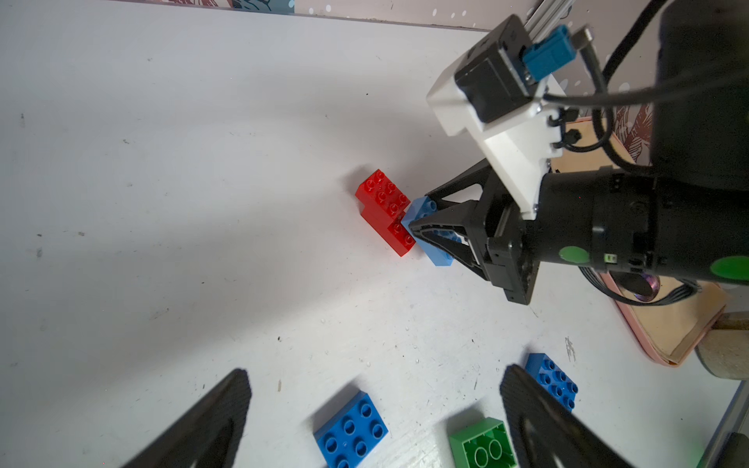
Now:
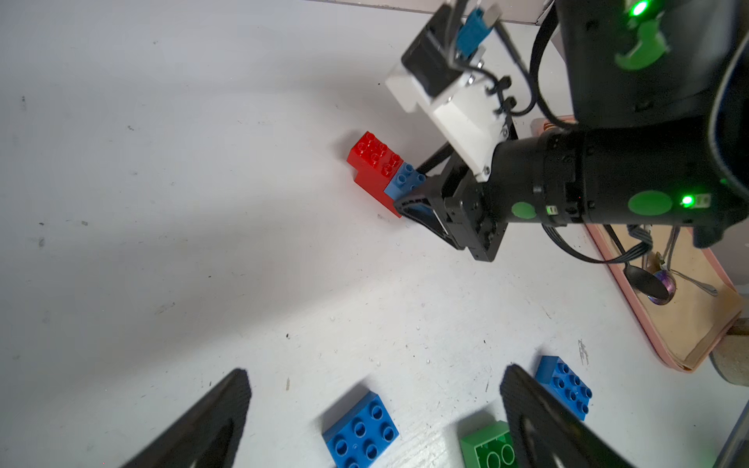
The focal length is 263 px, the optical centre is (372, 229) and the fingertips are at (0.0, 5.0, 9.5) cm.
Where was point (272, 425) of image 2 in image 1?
[264, 426]
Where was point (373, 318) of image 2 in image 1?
[362, 320]
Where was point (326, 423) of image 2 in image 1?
[317, 423]
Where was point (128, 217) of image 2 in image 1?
[123, 226]
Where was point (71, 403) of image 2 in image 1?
[68, 407]
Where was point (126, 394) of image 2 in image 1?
[121, 398]
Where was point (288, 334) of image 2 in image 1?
[279, 336]
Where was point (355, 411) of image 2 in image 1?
[346, 410]
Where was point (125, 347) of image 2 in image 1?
[120, 352]
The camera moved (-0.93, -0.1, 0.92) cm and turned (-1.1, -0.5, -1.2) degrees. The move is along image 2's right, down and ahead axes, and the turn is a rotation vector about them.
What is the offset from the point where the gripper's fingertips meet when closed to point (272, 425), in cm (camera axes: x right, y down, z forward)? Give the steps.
Match in image 1: (264, 426)
Lens distortion: small
Without the rotation = (264, 426) rotated by (1.1, 0.5, 1.2) degrees = (264, 415)
Shift in y = 415 - 425 = -10 px
Pixels from centre = 415 - 229 = 186 px
Depth = (focal length × move down - pixels from centre × move ahead) / shift = (263 × (-0.1) - 186 × 0.92) / (-10) = (-26.3 - 171.12) / (-10) = -197.42 / (-10) = 19.7 cm
Right of the camera ≈ -7.5 cm
Down from the camera ≈ 13.8 cm
From the fingertips = (right, down, depth) - fingertips = (-7.5, 13.8, 19.7) - (0.0, 5.0, 9.5) = (-7.5, 8.8, 10.2) cm
Between the fingers? no
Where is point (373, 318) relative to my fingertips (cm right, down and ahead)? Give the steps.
Match in image 1: (362, 320)
Lens distortion: small
Without the rotation = (362, 320) rotated by (1.1, 0.5, 1.2) degrees = (363, 314)
Shift in x = 363 - 373 = -10 px
Pixels from centre = 363 - 372 = -9 px
Depth = (focal length × move right - pixels from centre × move ahead) / shift = (263 × (-0.93) - (-9) × 0.92) / (-10) = (-244.59 - (-8.28)) / (-10) = -236.31 / (-10) = 23.6 cm
Right of the camera ≈ 0.0 cm
Down from the camera ≈ 7.5 cm
From the fingertips = (right, down, depth) - fingertips = (0.0, 7.5, 23.6) - (0.0, 5.0, 9.5) = (0.0, 2.5, 14.1) cm
Between the fingers? no
